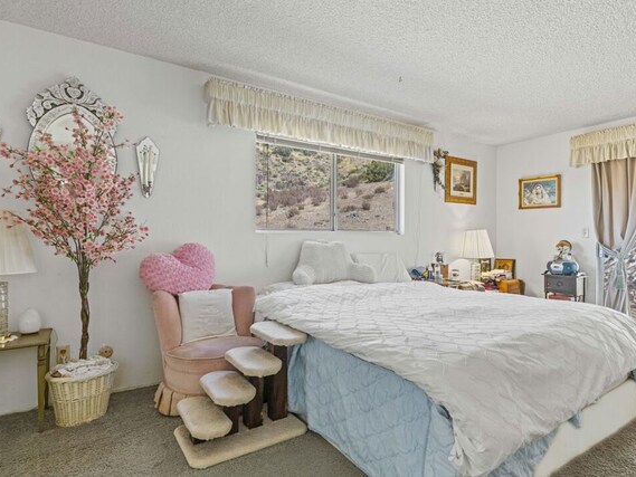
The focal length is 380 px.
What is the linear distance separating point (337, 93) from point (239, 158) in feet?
3.36

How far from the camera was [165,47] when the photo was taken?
263 cm

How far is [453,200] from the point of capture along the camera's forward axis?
4.59 meters

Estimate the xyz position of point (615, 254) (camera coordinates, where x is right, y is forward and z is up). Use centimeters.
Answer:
(310, 387, -16)

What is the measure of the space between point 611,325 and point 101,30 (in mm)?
3440

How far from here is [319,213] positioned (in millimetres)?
3688

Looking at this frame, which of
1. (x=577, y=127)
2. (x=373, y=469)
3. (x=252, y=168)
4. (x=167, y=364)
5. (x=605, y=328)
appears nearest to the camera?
(x=373, y=469)

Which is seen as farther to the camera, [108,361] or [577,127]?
[577,127]

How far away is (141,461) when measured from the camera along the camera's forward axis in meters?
1.83

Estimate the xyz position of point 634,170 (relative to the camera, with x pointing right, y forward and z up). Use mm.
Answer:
(3210, 3762, 692)

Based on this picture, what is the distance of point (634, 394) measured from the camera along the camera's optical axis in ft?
6.91

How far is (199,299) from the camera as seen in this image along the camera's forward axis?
2.52 m

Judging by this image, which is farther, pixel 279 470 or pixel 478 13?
pixel 478 13

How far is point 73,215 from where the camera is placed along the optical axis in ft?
7.20

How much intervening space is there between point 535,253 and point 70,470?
15.7 ft

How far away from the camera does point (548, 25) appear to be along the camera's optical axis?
219 centimetres

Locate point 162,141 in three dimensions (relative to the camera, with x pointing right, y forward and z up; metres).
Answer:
(-1.13, 2.84, 0.71)

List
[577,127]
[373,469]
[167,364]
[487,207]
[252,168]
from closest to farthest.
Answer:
[373,469]
[167,364]
[252,168]
[577,127]
[487,207]

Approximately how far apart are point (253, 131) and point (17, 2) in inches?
62.1

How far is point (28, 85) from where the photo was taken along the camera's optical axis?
8.01 ft

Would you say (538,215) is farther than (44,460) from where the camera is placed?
Yes

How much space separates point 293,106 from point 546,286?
3.35 m

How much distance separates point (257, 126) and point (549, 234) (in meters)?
3.61
